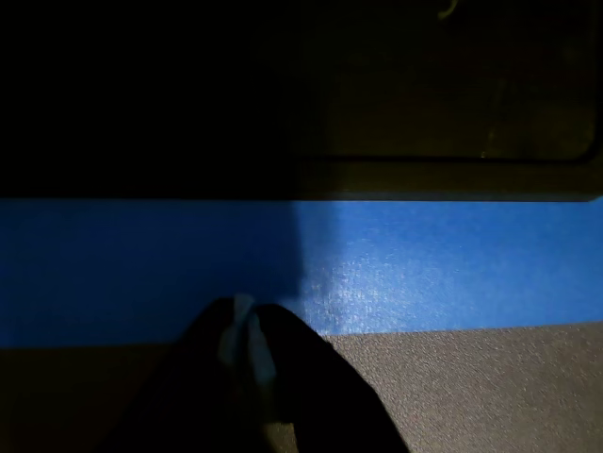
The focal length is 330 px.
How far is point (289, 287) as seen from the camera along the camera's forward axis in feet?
0.397

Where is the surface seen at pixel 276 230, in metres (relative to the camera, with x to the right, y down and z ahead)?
(0.001, -0.006, 0.119)

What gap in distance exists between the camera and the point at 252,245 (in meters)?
0.119

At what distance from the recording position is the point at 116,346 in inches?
4.68

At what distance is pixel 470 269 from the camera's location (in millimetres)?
125

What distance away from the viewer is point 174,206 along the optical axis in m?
0.116

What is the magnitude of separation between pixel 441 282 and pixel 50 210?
5.66 inches

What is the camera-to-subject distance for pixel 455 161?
0.122m

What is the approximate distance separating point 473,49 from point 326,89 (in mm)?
57

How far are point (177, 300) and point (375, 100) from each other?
102mm

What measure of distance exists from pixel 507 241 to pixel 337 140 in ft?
0.247

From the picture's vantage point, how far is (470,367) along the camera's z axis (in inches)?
5.11

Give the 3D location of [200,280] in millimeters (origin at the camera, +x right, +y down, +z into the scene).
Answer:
(-27, 12, 119)

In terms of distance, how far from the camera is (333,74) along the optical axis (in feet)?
0.387
